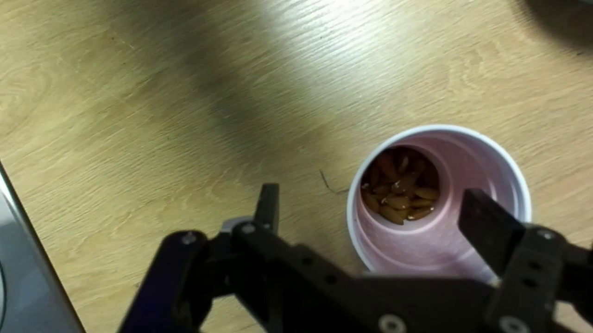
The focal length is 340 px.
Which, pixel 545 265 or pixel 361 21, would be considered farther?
pixel 361 21

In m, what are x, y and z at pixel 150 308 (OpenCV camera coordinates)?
(-0.035, 0.034, 0.081)

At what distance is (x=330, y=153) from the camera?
1.021ft

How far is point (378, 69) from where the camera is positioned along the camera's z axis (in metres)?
0.301

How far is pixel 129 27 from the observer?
1.047 ft

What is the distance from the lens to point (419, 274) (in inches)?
8.67

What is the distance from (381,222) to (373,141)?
0.241 ft

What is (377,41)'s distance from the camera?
0.299 meters

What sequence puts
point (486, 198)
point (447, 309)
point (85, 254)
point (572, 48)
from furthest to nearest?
1. point (85, 254)
2. point (572, 48)
3. point (486, 198)
4. point (447, 309)

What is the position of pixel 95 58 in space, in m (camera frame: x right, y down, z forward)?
(-0.195, -0.104, 0.325)

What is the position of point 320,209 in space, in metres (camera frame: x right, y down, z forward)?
(0.020, 0.040, 0.317)

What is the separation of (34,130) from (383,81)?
0.342 meters

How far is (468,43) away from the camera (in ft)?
0.958

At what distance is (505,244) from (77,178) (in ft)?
1.200

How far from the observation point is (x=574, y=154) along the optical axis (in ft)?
0.958

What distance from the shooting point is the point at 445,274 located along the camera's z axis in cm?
21.6

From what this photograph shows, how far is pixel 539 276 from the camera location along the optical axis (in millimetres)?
88

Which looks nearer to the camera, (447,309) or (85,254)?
(447,309)

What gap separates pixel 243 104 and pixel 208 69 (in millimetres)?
46

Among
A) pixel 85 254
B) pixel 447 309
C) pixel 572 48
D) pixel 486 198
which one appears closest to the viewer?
pixel 447 309

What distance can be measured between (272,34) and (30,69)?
0.791ft

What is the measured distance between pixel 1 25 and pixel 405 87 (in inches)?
15.42

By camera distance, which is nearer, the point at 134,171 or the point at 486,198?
the point at 486,198
